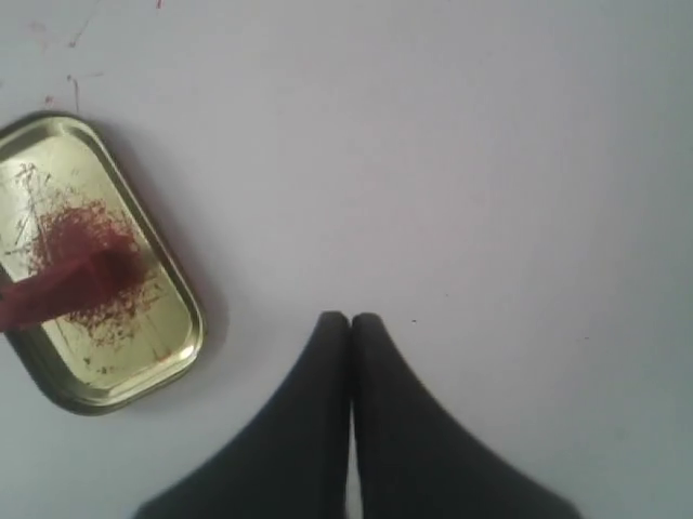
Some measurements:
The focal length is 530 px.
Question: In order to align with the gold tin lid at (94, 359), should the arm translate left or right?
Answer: left

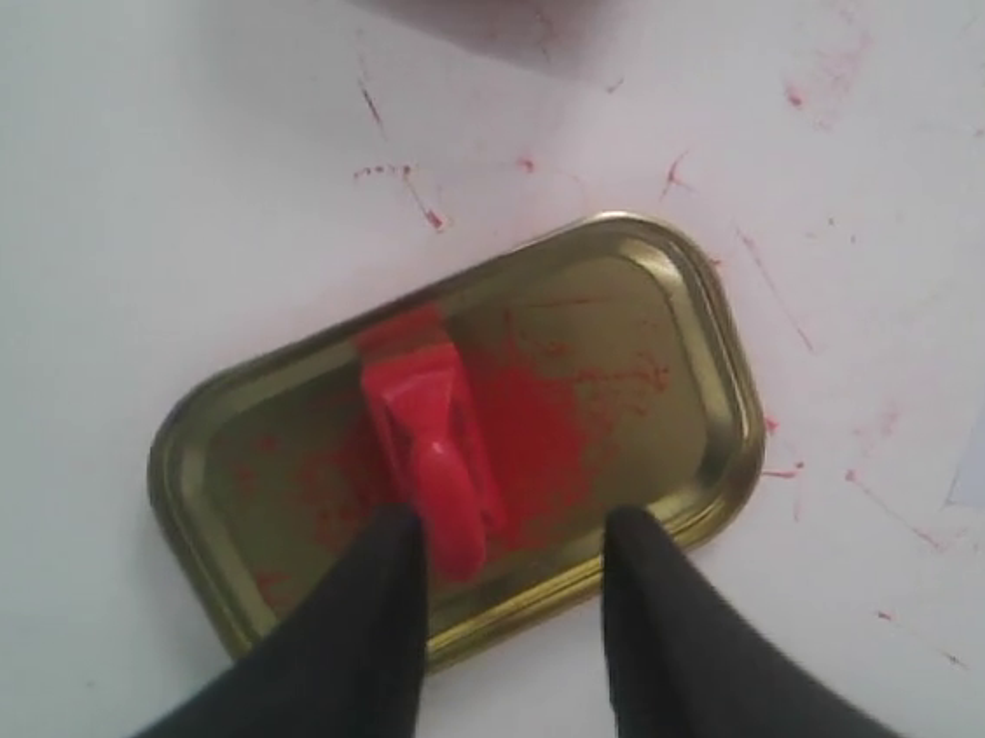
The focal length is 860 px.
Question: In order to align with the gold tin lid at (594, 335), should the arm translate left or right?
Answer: right

